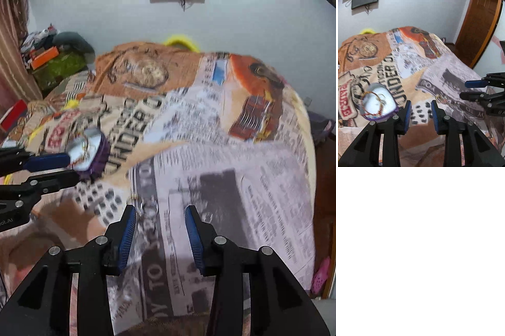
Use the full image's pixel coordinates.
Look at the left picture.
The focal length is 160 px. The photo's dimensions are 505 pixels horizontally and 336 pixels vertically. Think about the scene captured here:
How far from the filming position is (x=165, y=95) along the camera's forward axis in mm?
340

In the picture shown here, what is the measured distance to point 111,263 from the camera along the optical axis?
63 millimetres

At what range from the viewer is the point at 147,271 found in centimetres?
13.4

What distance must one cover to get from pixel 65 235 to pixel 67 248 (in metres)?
0.018

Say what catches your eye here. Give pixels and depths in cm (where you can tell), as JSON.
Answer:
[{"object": "newspaper-print cloth", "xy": [241, 168], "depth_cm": 21.7}, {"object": "green bag", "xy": [60, 65], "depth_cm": 100.9}, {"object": "pink shoe", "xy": [320, 278]}]

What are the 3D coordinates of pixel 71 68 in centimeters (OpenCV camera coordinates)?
(-94.7, -100.8, 114.8)

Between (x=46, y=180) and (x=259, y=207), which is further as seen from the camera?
(x=259, y=207)

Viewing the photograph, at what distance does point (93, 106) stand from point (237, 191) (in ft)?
1.634

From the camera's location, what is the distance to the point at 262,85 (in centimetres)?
40.1

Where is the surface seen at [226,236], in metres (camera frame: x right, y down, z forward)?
(0.071, 0.081, 0.167)

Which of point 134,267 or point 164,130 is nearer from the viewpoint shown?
point 134,267

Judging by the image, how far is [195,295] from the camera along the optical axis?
120 mm

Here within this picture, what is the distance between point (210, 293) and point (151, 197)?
0.433 feet

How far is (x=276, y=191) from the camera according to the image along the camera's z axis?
19.5 cm

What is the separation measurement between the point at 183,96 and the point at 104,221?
1.016ft

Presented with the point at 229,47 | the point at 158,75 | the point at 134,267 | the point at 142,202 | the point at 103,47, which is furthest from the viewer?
the point at 103,47

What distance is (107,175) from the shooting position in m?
0.250

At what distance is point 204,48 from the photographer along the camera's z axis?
3.235 ft
